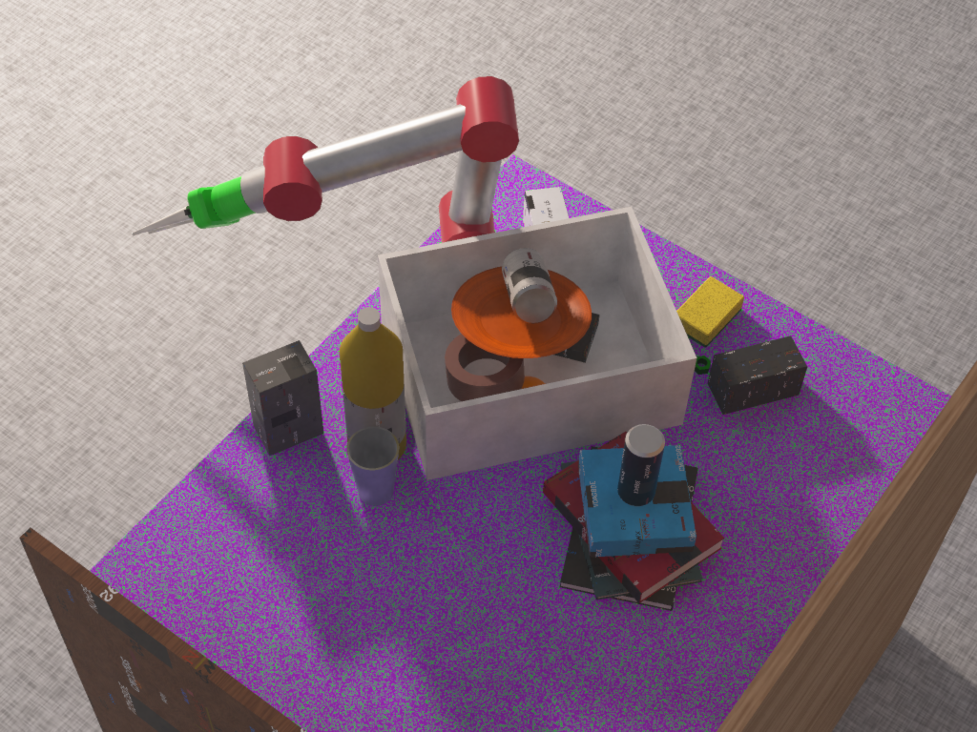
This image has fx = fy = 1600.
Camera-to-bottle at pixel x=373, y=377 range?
About 2.19 meters
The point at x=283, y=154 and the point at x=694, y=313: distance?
About 0.69 meters
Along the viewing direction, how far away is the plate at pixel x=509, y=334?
About 2.38 meters
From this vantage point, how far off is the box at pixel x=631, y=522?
About 2.22 meters
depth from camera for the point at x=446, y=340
About 2.52 meters
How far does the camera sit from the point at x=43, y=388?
About 3.30 meters
